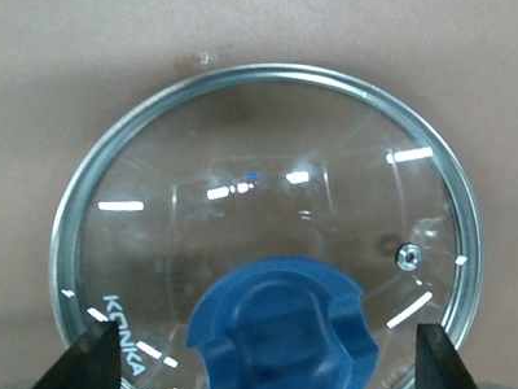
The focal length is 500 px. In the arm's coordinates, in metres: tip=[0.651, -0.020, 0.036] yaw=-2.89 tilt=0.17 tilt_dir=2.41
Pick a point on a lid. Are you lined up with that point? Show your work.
Lid: pixel (271, 214)
Spot straight below the gripper: (270, 333)
Gap right in the image ~ 0.003 m
Gap up in the image ~ 0.024 m
Image right, in the arm's axes = (cos(yaw), sin(yaw)) = (cos(-2.89), sin(-2.89)) = (-0.969, -0.249)
Image up, in the arm's axes = (-sin(yaw), cos(yaw)) = (0.249, -0.969)
Move = gap right * image right + gap up * image up = 0.003 * (-0.969, -0.249) + 0.024 * (0.249, -0.969) = (0.003, -0.024) m
New position = tip + move = (0.651, -0.020) + (0.003, -0.024) = (0.654, -0.044) m
Length of the move = sqrt(0.003**2 + (-0.024)**2) = 0.024 m
Lined up (within 0.02 m)? 0.024 >= 0.02, so no
